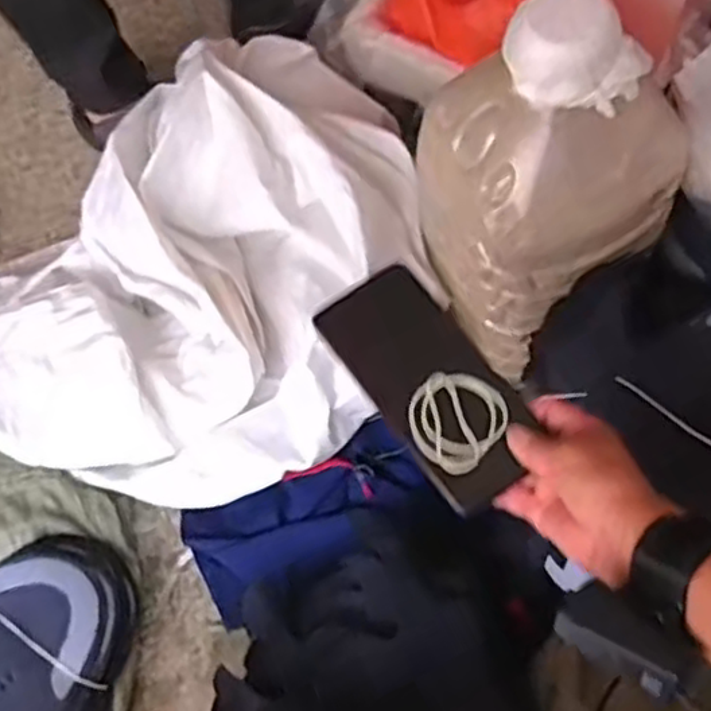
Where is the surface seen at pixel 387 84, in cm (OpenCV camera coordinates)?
(3.7, -29.7, 96.7)

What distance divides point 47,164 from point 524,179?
710 mm

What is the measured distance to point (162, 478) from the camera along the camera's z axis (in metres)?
0.839

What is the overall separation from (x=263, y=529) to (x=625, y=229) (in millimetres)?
435

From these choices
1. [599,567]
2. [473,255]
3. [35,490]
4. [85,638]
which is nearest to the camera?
[599,567]

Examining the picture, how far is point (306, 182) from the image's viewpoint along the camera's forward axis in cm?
78.9

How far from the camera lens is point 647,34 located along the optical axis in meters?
0.913

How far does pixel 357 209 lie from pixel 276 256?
110mm

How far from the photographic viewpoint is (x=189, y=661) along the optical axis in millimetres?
810

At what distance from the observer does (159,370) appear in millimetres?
866

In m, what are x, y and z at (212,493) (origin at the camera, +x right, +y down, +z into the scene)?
(-0.137, 0.134, 0.820)

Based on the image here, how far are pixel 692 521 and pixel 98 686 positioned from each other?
579 millimetres

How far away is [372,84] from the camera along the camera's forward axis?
977 millimetres

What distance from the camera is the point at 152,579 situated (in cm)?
84.9

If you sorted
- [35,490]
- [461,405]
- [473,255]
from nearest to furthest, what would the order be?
[461,405] < [473,255] < [35,490]

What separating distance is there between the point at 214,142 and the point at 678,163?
0.400 m

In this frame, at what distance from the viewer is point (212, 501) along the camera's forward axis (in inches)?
32.36

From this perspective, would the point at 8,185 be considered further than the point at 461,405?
Yes

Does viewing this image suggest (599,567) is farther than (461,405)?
No

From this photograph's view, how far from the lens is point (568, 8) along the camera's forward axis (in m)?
0.579

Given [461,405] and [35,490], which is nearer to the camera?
[461,405]

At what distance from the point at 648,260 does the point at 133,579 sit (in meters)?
0.584

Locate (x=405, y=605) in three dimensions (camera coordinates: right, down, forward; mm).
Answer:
(39, 192, 634)
